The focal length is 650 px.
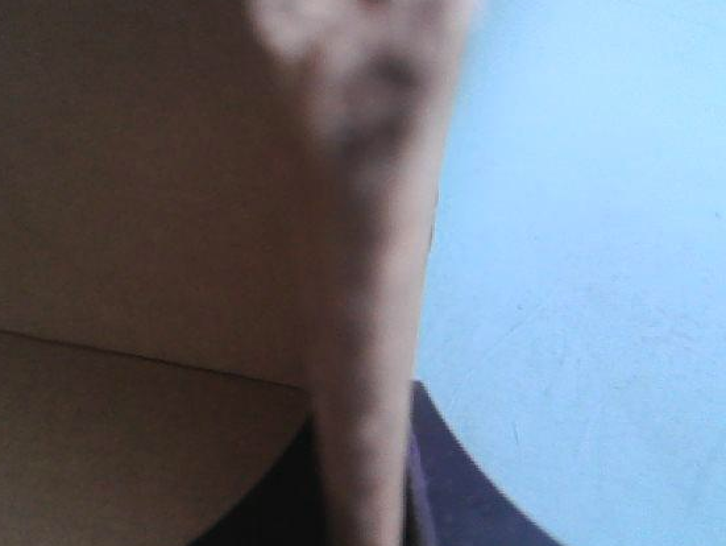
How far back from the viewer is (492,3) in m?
0.402

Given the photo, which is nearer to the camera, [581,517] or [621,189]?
[581,517]

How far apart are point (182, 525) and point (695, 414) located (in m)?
0.190

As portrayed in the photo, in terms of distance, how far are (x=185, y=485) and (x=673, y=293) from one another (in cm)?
21.4

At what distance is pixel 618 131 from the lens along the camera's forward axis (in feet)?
1.124

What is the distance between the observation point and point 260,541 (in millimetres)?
70

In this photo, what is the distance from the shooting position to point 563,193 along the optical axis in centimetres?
31.4

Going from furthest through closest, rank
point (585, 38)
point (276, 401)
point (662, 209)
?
point (585, 38)
point (662, 209)
point (276, 401)

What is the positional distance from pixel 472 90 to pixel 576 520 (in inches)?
8.81

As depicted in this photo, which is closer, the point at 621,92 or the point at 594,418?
the point at 594,418

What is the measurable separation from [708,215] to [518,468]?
166 mm

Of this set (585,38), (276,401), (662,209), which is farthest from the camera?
(585,38)

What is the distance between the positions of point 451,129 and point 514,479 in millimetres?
178

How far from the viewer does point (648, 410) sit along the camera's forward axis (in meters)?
0.252

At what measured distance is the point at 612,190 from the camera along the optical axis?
31.8 cm

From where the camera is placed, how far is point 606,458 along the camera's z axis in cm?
24.0

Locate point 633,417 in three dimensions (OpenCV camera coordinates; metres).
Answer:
(0.102, 0.055, 0.250)

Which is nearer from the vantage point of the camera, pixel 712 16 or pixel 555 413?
pixel 555 413

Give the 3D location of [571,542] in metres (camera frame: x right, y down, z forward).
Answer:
(0.070, 0.090, 0.222)

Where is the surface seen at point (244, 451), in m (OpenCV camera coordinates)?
(-0.039, 0.058, 0.215)

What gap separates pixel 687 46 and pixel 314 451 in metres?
0.395

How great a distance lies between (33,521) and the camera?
19.5cm

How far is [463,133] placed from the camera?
13.10 inches
